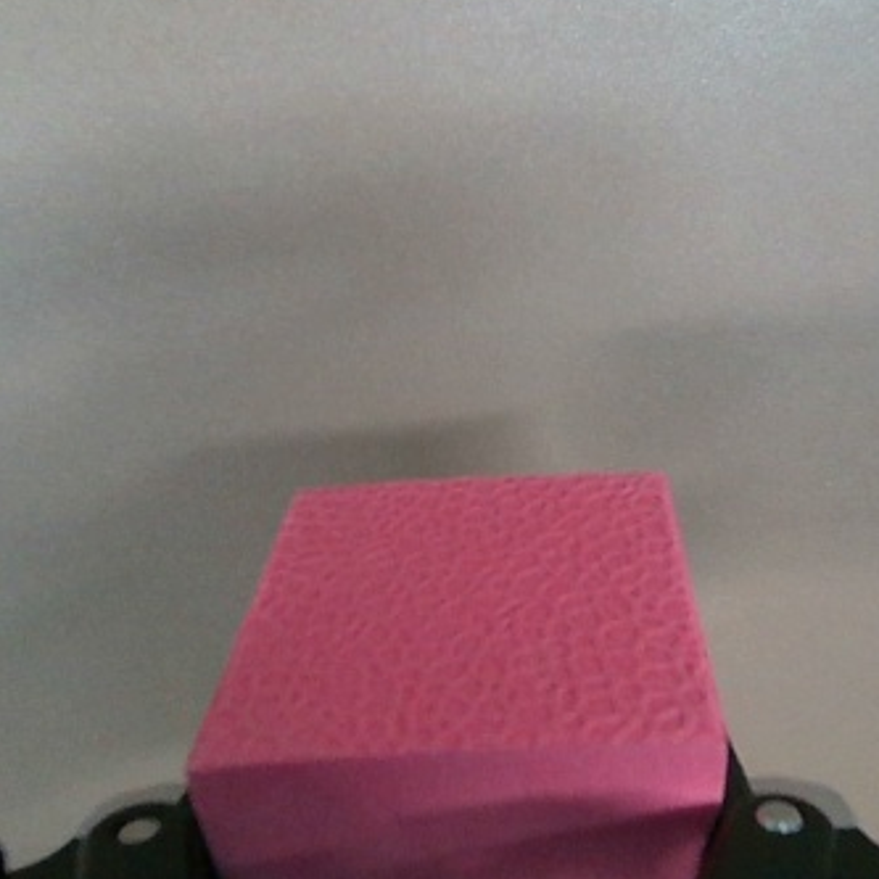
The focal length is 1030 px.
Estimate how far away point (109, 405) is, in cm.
23.2
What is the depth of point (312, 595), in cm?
13.7
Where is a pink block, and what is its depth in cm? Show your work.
Position in the image: (460, 756)
Edge pixels: (204, 724), (721, 724)
Size in pixels = 721 − 204 = 517 px
Actual size ≈ 5.9 cm
Depth = focal length × actual size ÷ size in pixels = 1030 × 5.9 ÷ 517 = 11.8 cm
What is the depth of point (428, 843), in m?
0.113
